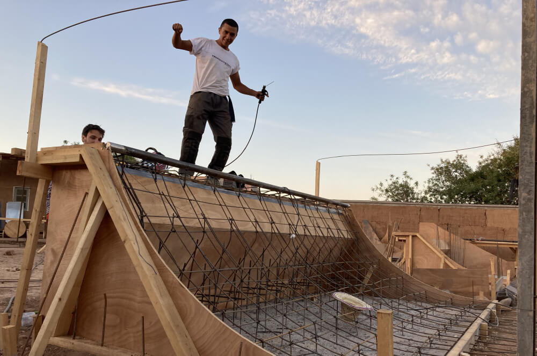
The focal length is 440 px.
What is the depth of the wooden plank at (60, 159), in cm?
288.9
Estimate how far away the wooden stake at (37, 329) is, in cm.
280.7
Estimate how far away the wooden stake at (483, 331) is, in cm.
466.4
